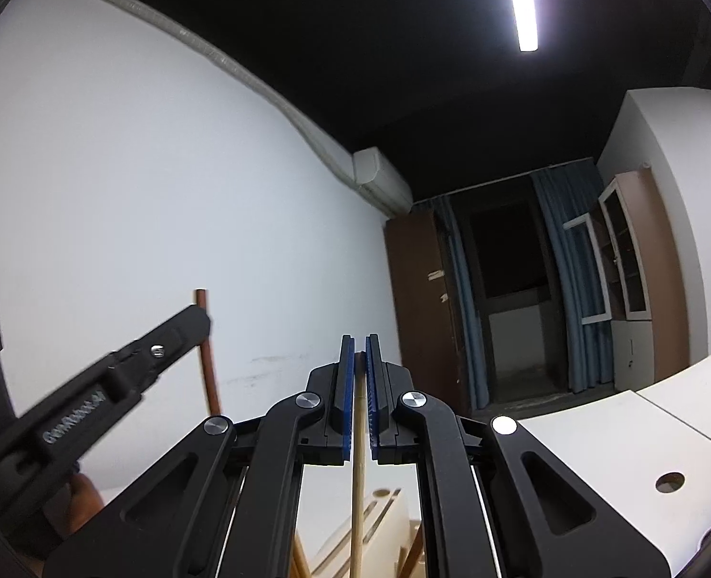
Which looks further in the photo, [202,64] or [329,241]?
[329,241]

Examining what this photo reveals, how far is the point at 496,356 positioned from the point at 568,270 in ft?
4.081

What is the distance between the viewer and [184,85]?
2.549 ft

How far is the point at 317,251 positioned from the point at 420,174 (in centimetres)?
170.6

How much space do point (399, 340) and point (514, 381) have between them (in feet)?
5.508

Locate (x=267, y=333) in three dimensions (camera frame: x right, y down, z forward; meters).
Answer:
(-0.314, 0.163, 1.020)

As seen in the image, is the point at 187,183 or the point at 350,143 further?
the point at 350,143

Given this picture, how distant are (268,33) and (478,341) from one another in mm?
2929

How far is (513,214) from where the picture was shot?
2.675 metres

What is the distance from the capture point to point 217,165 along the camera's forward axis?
0.924 meters

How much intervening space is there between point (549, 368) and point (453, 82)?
289.0 centimetres

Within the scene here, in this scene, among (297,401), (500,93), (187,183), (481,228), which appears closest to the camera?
(297,401)

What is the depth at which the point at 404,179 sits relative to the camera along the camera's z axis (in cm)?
263.9

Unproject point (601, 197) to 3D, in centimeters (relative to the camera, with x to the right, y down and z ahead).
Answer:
(186.9, -65.8, 156.2)

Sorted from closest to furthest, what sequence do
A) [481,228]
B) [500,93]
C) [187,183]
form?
[187,183]
[500,93]
[481,228]

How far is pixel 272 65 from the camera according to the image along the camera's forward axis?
1320 millimetres

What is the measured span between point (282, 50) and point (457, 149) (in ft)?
5.601

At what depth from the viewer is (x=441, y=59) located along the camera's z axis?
1411 mm

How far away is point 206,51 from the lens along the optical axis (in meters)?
0.839

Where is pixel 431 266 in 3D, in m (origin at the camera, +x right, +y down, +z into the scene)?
(0.542, -0.157, 2.047)

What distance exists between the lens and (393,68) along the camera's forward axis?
1.496 meters

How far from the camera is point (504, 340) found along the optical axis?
290.1cm

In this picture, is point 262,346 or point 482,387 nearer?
point 262,346
